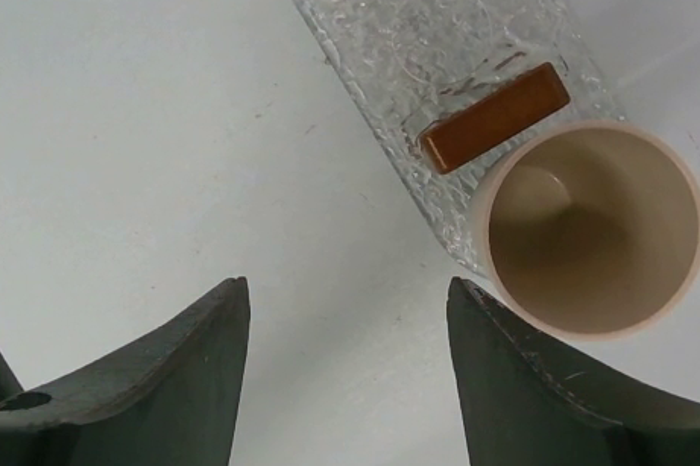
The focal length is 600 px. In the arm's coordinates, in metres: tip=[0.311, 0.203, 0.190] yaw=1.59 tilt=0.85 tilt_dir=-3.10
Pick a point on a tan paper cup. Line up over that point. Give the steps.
Tan paper cup: at (595, 234)
Going straight down, the gripper lands at: (362, 241)
Error right in the picture ≈ 0.111 m
Error up in the picture ≈ 0.006 m
Picture right, in the arm's axes = (cos(yaw), sin(yaw)) = (cos(1.59), sin(1.59)) = (-0.019, 1.000)
Picture up, in the arm's axes = (-sin(yaw), cos(yaw)) = (-1.000, -0.019)
Move = error right × picture right + error up × picture up = 0.111 × (-0.019, 1.000) + 0.006 × (-1.000, -0.019) = (-0.008, 0.111) m
Target = tip + move = (0.311, 0.203) + (-0.008, 0.111) = (0.303, 0.314) m
Distance to move = √((-0.008)² + 0.111²) = 0.111 m
Lined up already (within 0.02 m)? 0.111 ≥ 0.02, so no
